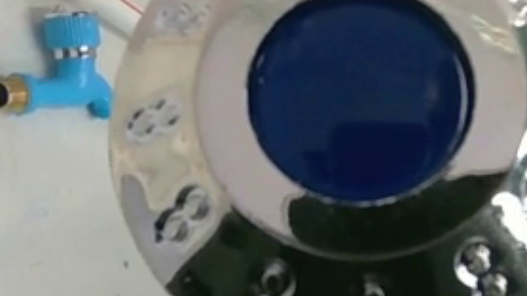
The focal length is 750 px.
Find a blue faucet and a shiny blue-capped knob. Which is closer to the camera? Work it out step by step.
Blue faucet: at (71, 33), depth ≈ 52.5 cm
Shiny blue-capped knob: at (361, 76), depth ≈ 7.7 cm
Comparison: 7.7 < 52.5
Closer: shiny blue-capped knob
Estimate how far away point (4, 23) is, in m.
0.508
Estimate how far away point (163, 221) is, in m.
0.079
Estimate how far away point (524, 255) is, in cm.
7.7
